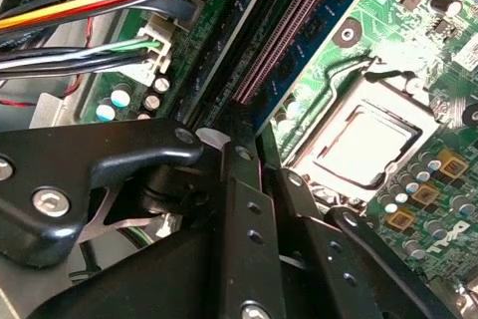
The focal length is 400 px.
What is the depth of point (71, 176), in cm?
8.1
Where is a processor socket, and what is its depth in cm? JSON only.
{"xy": [377, 128], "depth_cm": 17.4}
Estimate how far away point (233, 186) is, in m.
0.103
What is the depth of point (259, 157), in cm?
14.3
